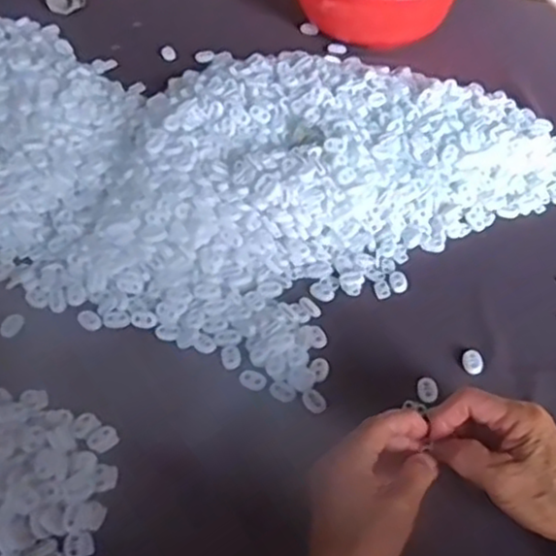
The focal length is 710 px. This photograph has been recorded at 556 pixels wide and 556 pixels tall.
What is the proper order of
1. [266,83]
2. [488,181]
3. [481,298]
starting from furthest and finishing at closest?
[266,83]
[488,181]
[481,298]

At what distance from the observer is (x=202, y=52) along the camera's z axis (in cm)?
93.9

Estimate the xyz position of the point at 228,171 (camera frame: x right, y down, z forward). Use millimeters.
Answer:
(-44, -99, 706)

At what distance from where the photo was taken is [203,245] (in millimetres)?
662

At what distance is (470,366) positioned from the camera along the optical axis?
57.2 cm

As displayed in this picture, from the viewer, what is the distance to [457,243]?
68.3cm

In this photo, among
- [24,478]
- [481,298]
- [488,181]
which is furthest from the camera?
[488,181]

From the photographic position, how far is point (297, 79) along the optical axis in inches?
32.13

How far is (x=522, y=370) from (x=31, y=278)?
43.8 centimetres

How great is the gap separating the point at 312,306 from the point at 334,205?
106 mm

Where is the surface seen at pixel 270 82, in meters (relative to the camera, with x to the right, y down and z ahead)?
(-0.005, -0.206, 0.805)

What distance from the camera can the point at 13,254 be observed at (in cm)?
70.0

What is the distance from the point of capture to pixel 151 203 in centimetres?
68.9

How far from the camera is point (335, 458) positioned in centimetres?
43.6

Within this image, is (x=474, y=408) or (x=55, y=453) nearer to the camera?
(x=474, y=408)

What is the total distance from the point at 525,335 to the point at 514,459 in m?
0.193

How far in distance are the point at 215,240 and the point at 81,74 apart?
1.037ft

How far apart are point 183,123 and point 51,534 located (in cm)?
42.4

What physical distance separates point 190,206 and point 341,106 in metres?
0.208

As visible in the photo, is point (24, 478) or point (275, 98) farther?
point (275, 98)

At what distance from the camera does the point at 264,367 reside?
22.97 inches

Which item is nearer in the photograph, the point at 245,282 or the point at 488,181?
the point at 245,282

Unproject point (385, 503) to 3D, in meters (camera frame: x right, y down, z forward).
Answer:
(0.065, 0.137, 0.420)
